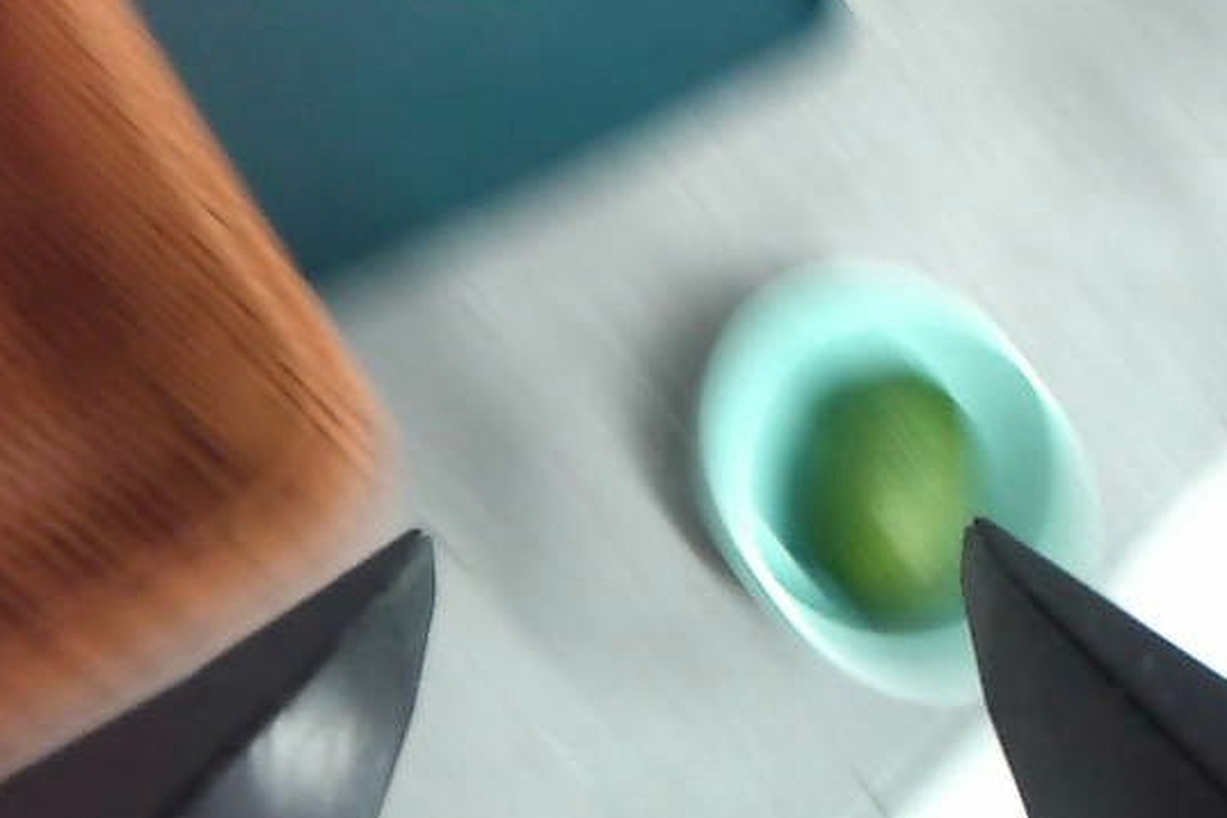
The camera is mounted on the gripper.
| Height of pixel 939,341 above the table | 4cm |
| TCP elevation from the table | 21cm |
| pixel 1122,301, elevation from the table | 0cm |
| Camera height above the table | 32cm |
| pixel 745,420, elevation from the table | 0cm |
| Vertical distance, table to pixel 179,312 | 3cm |
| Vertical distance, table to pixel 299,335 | 6cm |
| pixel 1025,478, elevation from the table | 4cm |
